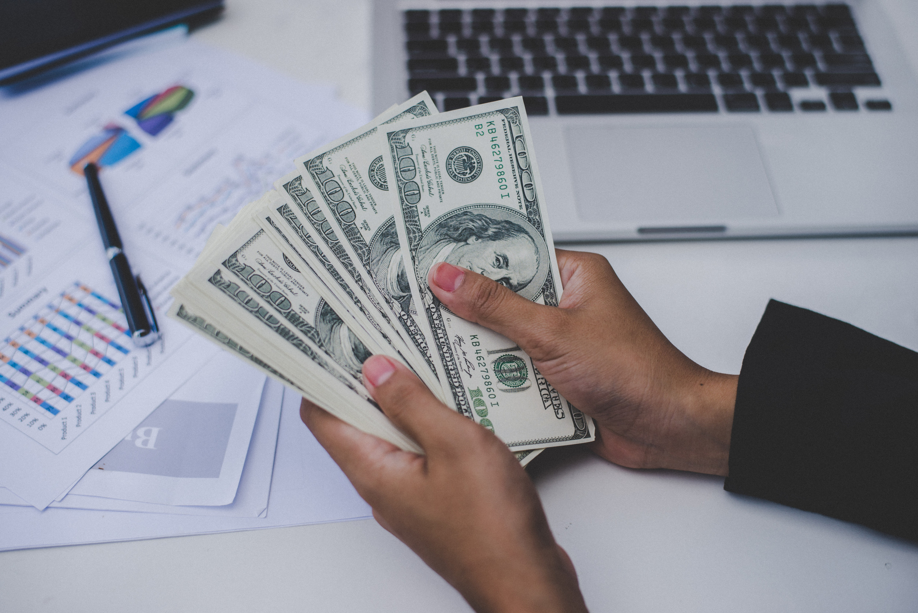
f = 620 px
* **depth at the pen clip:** 0.310 meters
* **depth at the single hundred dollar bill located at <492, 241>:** 0.287 meters
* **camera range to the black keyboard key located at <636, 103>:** 0.350 meters
